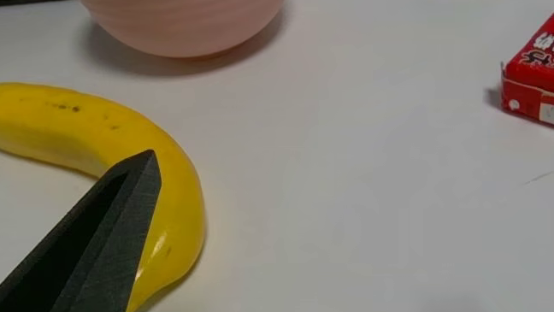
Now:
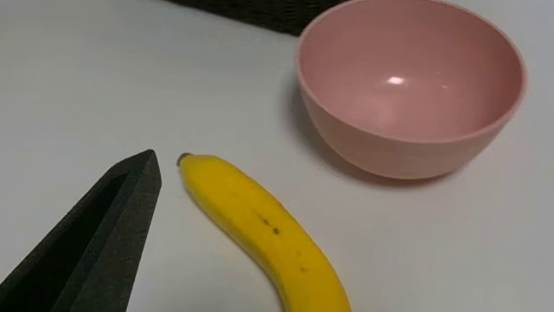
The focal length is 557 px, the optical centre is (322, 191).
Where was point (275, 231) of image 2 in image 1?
[75, 109]
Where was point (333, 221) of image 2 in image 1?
[158, 115]
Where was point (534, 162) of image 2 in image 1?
[349, 12]
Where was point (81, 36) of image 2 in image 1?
out of view
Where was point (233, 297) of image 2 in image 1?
[58, 212]
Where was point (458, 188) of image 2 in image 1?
[281, 51]
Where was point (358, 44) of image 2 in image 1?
out of view
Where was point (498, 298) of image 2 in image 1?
[351, 114]
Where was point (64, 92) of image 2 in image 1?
out of view
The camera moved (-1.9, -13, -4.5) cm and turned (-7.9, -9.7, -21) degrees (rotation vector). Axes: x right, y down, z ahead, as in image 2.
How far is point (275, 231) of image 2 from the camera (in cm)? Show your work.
In image 1: (75, 109)
Lens distortion: small
Without the rotation = (75, 109) rotated by (7.9, 9.7, 21) degrees = (230, -30)
Shift in y = -30 - 231 = -261 px
Pixels from centre = -30 - 191 = -221 px
Depth = (focal length * move down - pixels from centre * move ahead) / shift = (557 * (-13) - (-221) * (-4.5)) / (-261) = (-7241 - 994.5) / (-261) = -8235.5 / (-261) = 31.6 cm
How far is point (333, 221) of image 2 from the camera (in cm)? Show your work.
In image 1: (158, 115)
Lens distortion: small
Without the rotation = (158, 115) rotated by (7.9, 9.7, 21) degrees = (303, 2)
Shift in y = 2 - 221 = -219 px
Pixels from centre = 2 - 191 = -189 px
Depth = (focal length * move down - pixels from centre * move ahead) / shift = (557 * (-13) - (-189) * (-4.5)) / (-219) = (-7241 - 850.5) / (-219) = -8091.5 / (-219) = 36.9 cm
